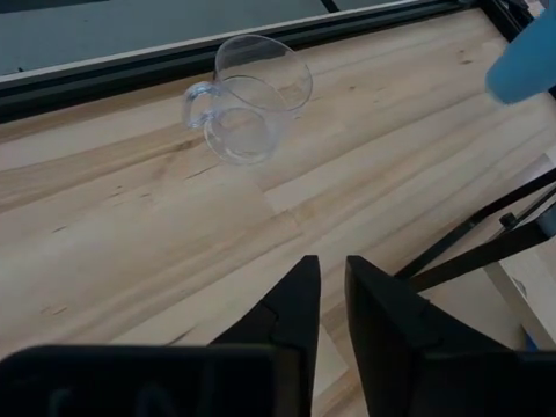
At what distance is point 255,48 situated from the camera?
0.295m

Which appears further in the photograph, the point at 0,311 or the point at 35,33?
the point at 35,33

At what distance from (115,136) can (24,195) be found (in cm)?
7.7

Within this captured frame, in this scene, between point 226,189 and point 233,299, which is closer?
point 233,299

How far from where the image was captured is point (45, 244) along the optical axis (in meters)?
0.262

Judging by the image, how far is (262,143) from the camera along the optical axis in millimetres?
343

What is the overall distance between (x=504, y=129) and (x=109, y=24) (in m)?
1.385

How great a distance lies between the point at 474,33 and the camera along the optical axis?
548mm

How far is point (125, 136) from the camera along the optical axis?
0.311 meters

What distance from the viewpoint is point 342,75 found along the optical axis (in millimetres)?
418

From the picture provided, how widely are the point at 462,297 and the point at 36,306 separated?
348 millimetres

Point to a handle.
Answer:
[197,102]

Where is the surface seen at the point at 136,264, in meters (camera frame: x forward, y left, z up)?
(0.274, 0.101, -0.040)

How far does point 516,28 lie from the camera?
0.570 m

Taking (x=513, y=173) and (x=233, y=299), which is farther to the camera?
(x=513, y=173)

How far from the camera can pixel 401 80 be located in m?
0.448

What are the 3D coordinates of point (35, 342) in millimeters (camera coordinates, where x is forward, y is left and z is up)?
(239, 149, -83)

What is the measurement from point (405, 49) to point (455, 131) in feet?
0.421
